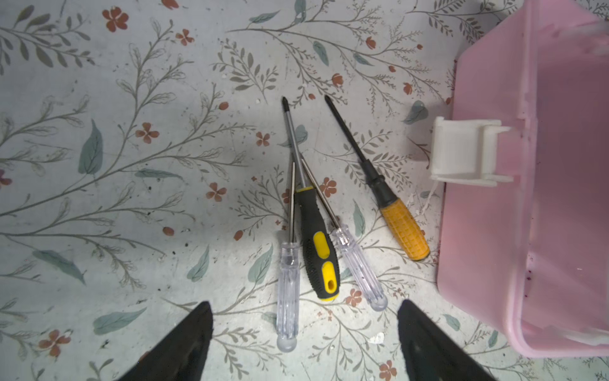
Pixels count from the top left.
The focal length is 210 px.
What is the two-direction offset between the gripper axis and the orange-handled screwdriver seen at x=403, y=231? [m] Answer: right by 0.09 meters, down by 0.03 meters
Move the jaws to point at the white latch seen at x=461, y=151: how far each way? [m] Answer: right by 0.13 meters, up by 0.04 meters
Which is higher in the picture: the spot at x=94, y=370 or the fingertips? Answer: the fingertips
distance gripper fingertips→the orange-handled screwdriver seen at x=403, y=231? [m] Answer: 0.13 meters
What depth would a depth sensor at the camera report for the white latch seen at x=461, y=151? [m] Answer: 0.17 meters
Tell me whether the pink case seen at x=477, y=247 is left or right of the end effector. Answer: right
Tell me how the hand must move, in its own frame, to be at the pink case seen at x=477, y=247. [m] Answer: right by 0.15 meters, down by 0.03 meters, forward by 0.08 meters
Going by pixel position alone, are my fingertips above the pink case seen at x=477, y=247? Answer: nope
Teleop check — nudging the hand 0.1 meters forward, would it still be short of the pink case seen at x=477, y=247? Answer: nope
